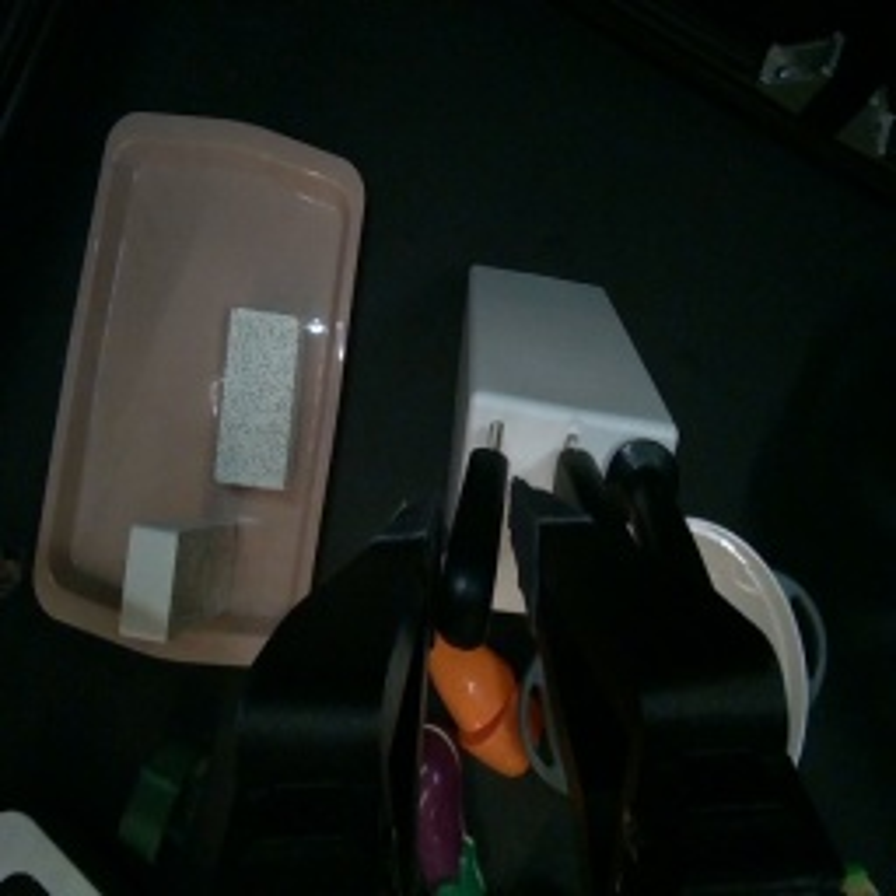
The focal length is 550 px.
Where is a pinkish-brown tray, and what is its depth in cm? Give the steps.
Location: (194, 218)
Edge pixels: (69, 369), (335, 411)
Apparent size = sqrt((335 - 69)**2 + (411 - 369)**2) = 269 px
Physical size ~ 15.0 cm
Depth = focal length * physical size / apparent size = 550 * 15.0 / 269 = 30.7 cm
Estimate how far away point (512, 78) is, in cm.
33.5
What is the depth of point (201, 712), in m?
0.30
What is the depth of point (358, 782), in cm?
7.0
